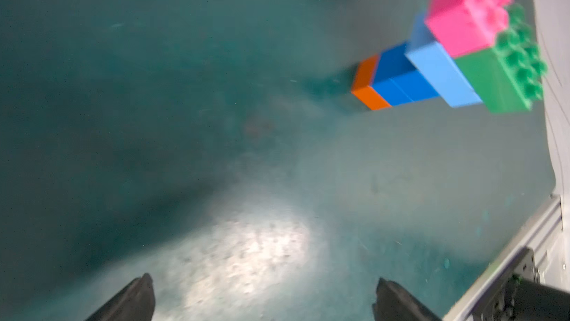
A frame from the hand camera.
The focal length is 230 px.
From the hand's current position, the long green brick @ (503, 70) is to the right.
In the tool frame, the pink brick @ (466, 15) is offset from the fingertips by 3.7 inches right, 3.8 inches up and 2.6 inches forward.
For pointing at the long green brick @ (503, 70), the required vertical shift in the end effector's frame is up.
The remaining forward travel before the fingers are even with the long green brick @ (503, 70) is 2.6 inches.
